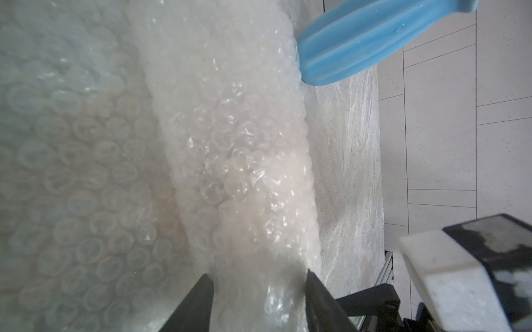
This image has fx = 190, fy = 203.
distance from fingertips to the light-blue vase located at (359, 43):
18 cm.
